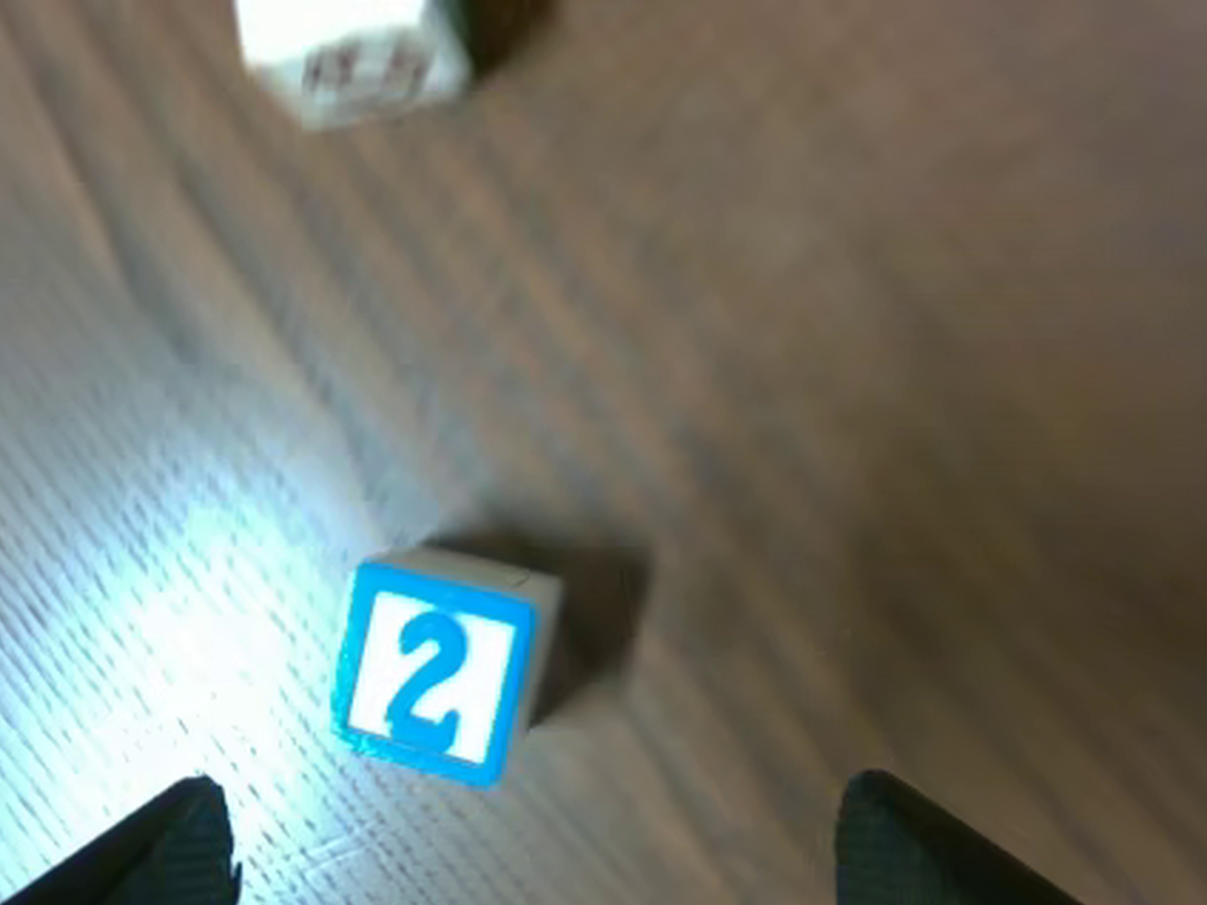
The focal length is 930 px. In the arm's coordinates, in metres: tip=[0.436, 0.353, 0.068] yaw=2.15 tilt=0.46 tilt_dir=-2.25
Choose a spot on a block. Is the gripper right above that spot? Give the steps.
Block: at (451, 613)
Where the gripper would land: (584, 702)
Gap right in the picture ≈ -0.018 m
Gap up in the picture ≈ 0.019 m
Picture right, in the arm's axes = (cos(yaw), sin(yaw)) = (cos(2.15), sin(2.15)) = (-0.547, 0.837)
Picture up, in the arm's axes = (-sin(yaw), cos(yaw)) = (-0.837, -0.547)
Move = gap right × picture right + gap up × picture up = -0.018 × (-0.547, 0.837) + 0.019 × (-0.837, -0.547) = (-0.006, -0.025) m
New position = tip + move = (0.436, 0.353) + (-0.006, -0.025) = (0.430, 0.328) m
Distance to move = √((-0.006)² + (-0.025)²) = 0.026 m
Lined up (within 0.02 m)? 0.026 ≥ 0.02, so no
